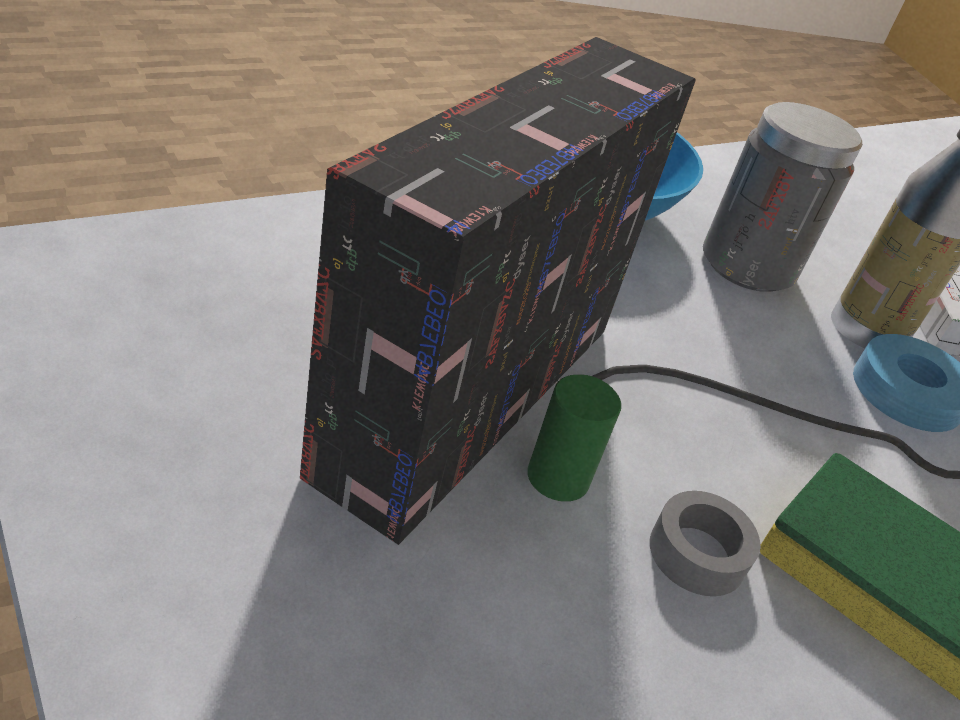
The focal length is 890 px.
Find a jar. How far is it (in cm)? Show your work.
Pixel: (781, 196)
Opposite edges: (744, 287), (820, 109)
Size in pixels = √((820 - 744)² + (287 - 109)²) = 194 px
Physical size ≈ 12.8 cm
Distance = focal length · physical size / size in pixels = 890 · 12.8 / 194 = 58.7 cm
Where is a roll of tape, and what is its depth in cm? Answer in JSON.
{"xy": [905, 393], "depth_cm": 54.1}
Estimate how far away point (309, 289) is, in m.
0.537
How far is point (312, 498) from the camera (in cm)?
41.9
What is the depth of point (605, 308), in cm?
53.1
